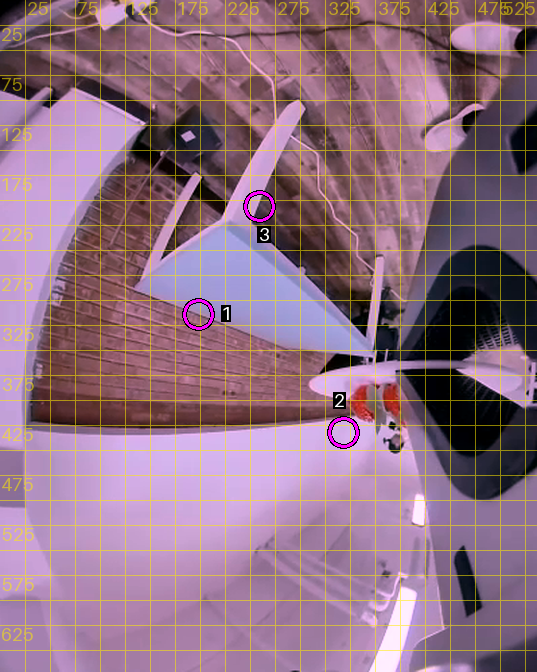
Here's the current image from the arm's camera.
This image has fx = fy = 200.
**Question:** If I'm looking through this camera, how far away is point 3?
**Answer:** 1.23 meters.

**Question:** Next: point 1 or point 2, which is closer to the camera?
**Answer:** Point 1.

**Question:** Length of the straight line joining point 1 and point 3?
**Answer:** 0.77 meters.

